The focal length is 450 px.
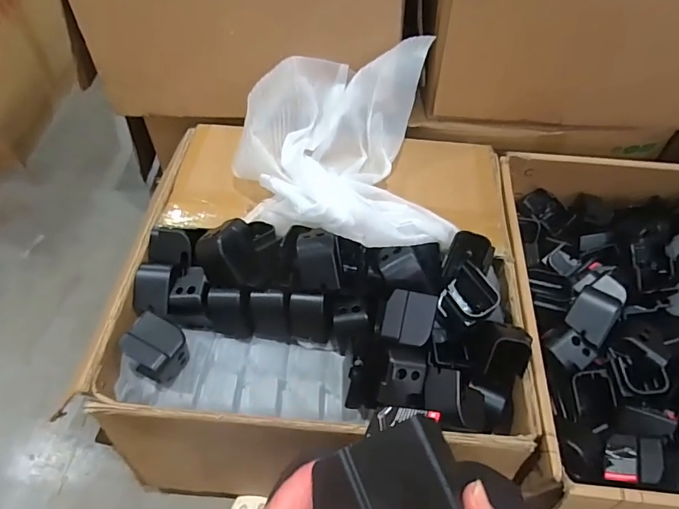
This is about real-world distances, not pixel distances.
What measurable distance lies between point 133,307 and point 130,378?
0.338 feet

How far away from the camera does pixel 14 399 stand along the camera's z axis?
88.9 centimetres

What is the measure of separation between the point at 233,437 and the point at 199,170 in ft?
1.512

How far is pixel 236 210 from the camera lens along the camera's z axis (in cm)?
72.3

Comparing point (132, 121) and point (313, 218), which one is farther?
point (132, 121)

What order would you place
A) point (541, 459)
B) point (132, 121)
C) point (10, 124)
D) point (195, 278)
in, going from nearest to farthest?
point (541, 459) → point (195, 278) → point (132, 121) → point (10, 124)

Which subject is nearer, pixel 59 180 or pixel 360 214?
pixel 360 214

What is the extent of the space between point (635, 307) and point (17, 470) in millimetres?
1077

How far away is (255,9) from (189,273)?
1.476ft

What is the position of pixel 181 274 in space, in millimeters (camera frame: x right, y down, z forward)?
(-244, 30, 696)

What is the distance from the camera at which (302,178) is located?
0.607m

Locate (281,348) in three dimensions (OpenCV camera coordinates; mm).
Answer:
(-88, 142, 683)

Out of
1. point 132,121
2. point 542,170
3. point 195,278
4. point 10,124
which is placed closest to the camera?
point 195,278

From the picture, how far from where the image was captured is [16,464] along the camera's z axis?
756 mm

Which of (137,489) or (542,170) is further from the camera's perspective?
(542,170)

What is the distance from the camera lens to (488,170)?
2.653 feet

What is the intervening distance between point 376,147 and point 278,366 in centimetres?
39.6

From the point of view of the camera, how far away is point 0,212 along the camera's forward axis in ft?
3.601

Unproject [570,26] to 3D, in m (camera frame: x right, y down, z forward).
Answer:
(0.379, -0.373, 0.739)

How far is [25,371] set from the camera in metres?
0.915

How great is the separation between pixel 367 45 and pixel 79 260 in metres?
0.786

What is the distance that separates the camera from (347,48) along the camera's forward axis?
0.813 meters

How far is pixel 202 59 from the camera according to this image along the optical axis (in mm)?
814
